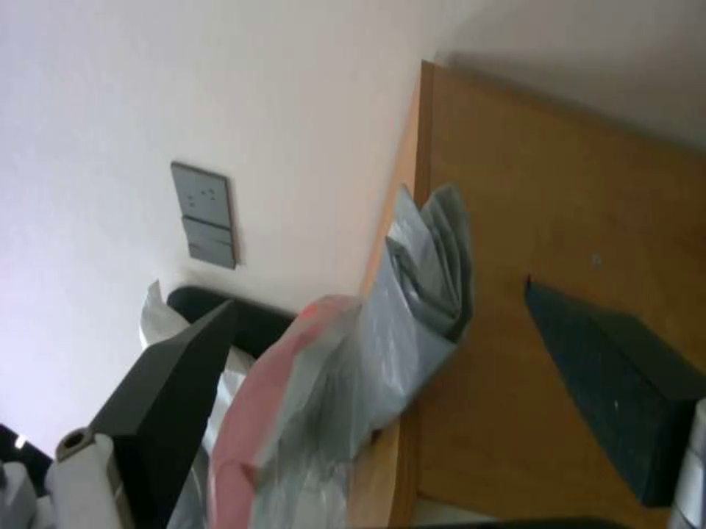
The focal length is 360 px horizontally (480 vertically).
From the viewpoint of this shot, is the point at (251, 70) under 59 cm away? yes
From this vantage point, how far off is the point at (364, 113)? approx. 43.4 cm
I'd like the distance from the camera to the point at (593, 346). approx. 9.1 cm
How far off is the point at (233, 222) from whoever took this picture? approx. 59.9 cm
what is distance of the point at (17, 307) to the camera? approx. 94.6 cm
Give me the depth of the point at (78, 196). approx. 62.6 cm
